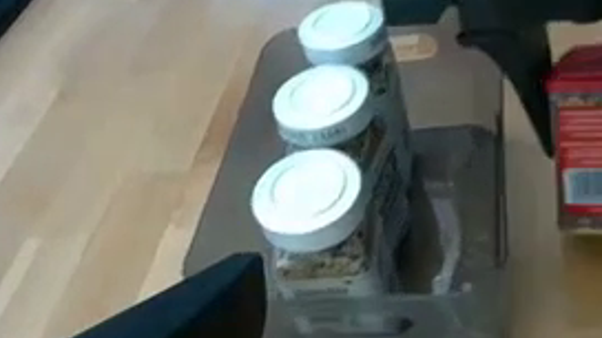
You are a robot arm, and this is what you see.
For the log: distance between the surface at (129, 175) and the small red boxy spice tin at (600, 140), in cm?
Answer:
about 31.5 cm
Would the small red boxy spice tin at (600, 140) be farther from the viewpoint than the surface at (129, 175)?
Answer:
no
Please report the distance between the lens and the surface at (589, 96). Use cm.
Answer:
about 30.6 cm
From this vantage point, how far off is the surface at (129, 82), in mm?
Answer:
about 585 mm
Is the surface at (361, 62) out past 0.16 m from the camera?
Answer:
yes
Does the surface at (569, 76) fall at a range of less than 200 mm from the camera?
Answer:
no
